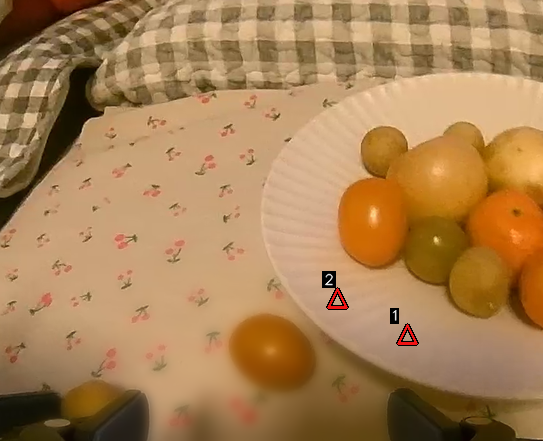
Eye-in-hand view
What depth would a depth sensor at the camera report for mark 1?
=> 173 millimetres
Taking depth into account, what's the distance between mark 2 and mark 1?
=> 31 millimetres
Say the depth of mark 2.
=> 187 millimetres
